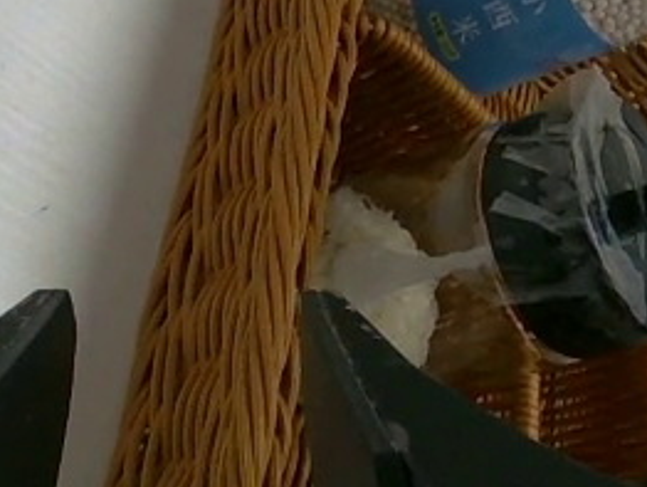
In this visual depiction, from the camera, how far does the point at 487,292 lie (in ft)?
0.767

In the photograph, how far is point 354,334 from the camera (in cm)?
12.2

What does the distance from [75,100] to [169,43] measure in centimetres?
4.6

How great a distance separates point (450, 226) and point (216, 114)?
84 mm

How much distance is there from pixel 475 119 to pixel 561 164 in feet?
0.297

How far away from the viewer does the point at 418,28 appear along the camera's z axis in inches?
12.60

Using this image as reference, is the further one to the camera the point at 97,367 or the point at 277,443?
the point at 97,367

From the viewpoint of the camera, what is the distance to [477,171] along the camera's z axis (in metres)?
0.233

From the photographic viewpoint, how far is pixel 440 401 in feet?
0.328

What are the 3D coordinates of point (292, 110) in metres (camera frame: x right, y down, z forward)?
(-0.008, -0.034, 0.245)

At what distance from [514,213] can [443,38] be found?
0.113m

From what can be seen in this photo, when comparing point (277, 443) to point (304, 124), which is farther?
point (304, 124)

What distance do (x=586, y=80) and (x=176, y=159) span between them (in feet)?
0.400

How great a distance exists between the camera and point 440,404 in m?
0.099

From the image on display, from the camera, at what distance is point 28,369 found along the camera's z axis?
12.1cm

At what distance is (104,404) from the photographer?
25.0cm

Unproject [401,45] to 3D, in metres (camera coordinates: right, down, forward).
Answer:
(0.022, -0.058, 0.283)

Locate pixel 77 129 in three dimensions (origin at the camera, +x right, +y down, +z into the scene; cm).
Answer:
(-6.9, -3.2, 26.5)

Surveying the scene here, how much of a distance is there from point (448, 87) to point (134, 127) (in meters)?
0.096

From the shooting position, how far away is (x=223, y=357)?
0.743 feet
